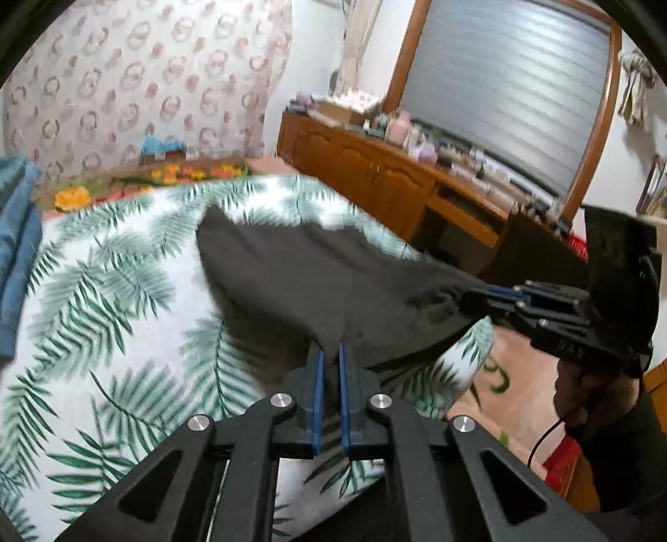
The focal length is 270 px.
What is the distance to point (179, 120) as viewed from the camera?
1.48 m

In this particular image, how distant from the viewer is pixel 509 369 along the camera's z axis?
55.5 centimetres

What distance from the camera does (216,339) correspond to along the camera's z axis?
19.8 cm

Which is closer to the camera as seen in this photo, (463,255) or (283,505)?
(283,505)

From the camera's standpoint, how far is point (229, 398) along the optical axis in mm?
163

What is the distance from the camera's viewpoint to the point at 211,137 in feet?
5.59

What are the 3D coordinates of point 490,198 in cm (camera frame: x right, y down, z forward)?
(81.4, -38.5, 119.2)

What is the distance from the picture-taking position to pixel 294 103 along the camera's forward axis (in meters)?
1.91

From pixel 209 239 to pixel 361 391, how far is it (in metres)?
0.26

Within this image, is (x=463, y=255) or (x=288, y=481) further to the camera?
(x=463, y=255)

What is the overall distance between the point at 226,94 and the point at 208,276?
77.66 inches

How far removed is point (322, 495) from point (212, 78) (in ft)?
7.16

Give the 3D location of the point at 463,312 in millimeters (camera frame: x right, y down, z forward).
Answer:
(100, 31, 189)

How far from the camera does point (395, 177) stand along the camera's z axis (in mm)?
1415

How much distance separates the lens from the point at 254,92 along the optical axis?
1674 millimetres

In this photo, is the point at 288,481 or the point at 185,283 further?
the point at 185,283

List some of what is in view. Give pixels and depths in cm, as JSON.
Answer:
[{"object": "palm-print bed", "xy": [122, 305], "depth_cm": 18.9}]

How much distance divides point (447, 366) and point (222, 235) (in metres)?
0.28
